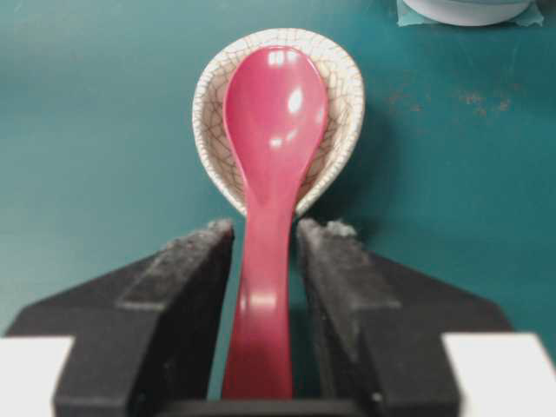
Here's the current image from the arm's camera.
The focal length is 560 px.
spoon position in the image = [270, 174]
